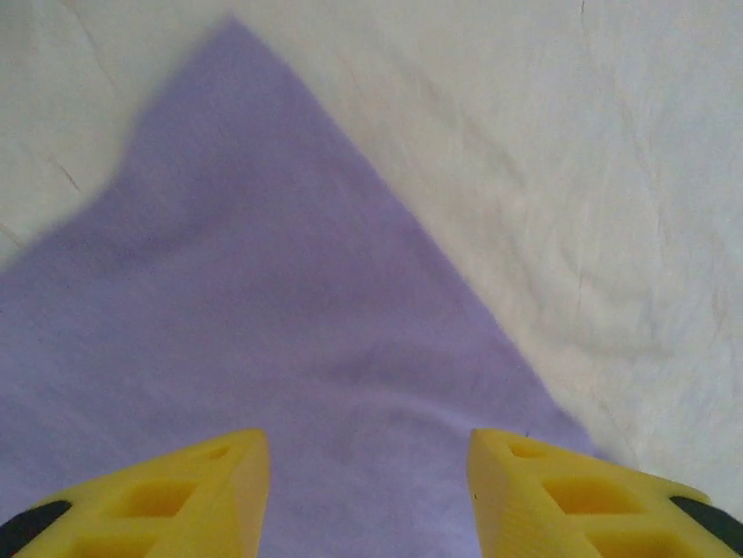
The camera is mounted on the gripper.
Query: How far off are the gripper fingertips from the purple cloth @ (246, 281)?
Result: 0.081 meters
